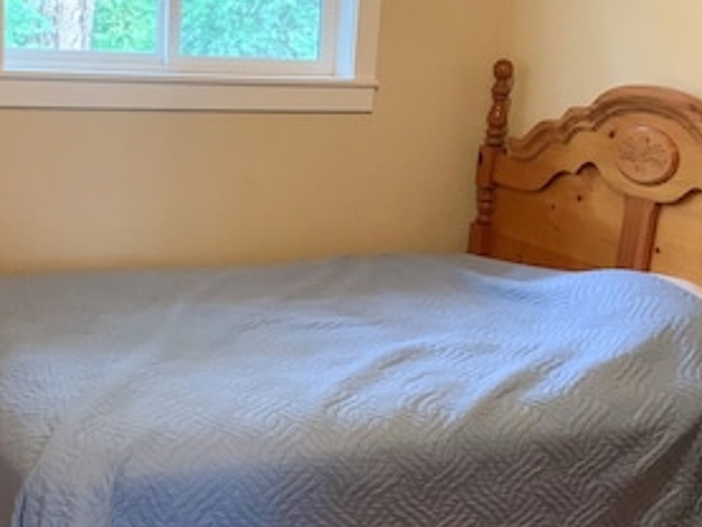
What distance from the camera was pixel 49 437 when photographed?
2094mm

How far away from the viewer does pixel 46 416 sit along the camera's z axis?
7.16 ft

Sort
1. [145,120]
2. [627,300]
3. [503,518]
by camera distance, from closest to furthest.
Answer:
1. [503,518]
2. [627,300]
3. [145,120]

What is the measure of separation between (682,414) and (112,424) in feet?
4.15

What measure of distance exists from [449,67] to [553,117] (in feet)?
1.26

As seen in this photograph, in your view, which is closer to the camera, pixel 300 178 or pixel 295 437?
pixel 295 437

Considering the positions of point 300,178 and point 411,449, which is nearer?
point 411,449

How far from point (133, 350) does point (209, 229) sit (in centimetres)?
106

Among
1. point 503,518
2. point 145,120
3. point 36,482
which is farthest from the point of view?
point 145,120

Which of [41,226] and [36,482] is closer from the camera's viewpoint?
[36,482]

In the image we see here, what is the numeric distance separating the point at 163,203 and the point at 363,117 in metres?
0.72

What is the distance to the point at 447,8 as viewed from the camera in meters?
3.89

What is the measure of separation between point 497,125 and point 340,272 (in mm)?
825

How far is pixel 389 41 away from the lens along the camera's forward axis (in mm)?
3821

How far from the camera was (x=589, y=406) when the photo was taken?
8.37ft

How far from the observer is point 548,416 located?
8.19 feet

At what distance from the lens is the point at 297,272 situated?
3471 millimetres

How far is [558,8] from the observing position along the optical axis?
3.78m

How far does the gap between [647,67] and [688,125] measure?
0.98 ft

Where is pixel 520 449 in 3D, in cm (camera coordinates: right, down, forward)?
(34, 38, 243)

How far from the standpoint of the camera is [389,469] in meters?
2.29

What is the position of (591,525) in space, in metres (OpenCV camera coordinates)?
(0.51, 0.56, 2.54)

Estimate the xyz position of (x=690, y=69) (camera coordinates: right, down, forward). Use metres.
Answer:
(0.92, -0.52, 3.30)
